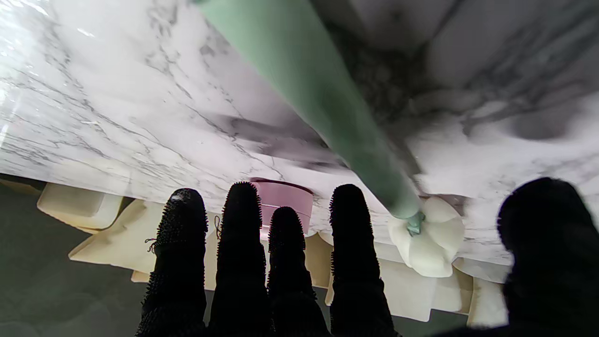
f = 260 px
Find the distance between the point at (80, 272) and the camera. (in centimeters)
48.7cm
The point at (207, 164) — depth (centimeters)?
20.4cm
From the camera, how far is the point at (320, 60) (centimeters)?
6.5cm
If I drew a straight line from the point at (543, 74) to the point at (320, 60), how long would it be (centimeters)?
6.2cm
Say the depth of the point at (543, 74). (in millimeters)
69mm
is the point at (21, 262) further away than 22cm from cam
Yes
